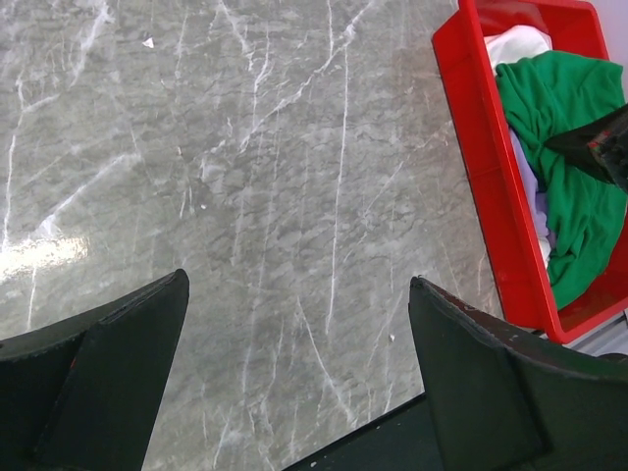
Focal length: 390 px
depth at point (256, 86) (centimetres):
39.3
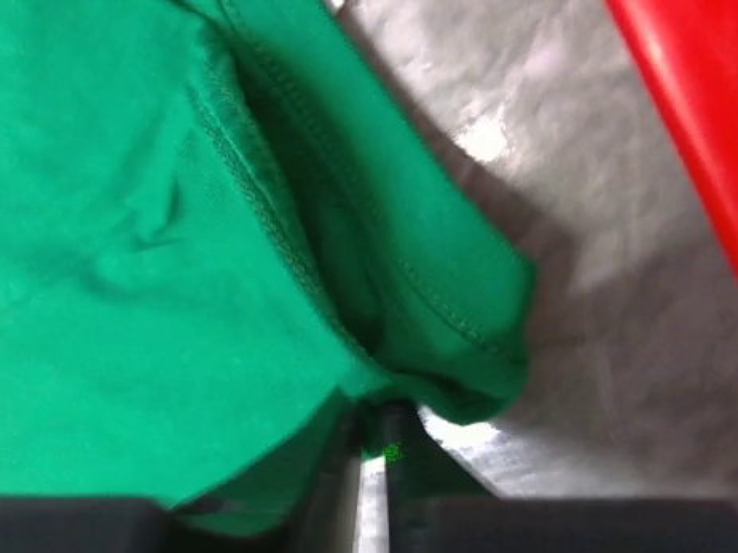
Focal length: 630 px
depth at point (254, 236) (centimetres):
15.6
